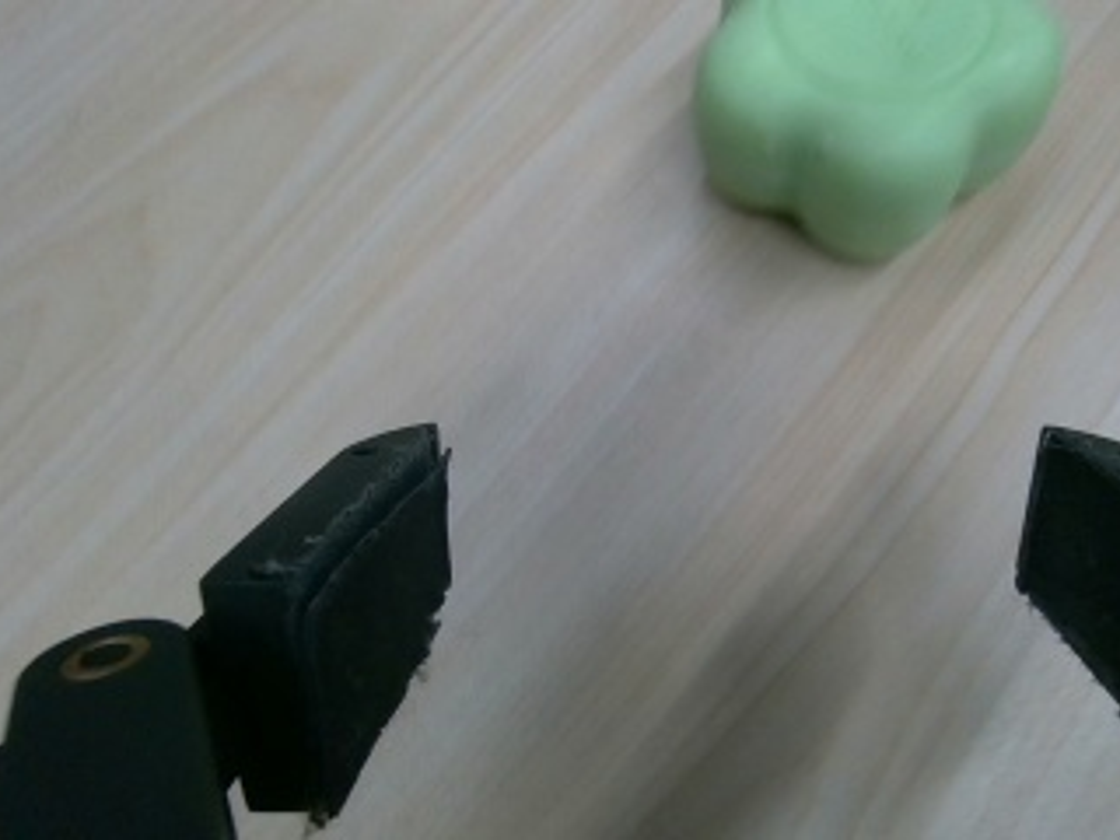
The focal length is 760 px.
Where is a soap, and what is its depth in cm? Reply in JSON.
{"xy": [880, 106], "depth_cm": 12.4}
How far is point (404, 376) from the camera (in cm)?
15.6
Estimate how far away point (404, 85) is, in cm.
17.6
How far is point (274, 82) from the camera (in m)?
0.180
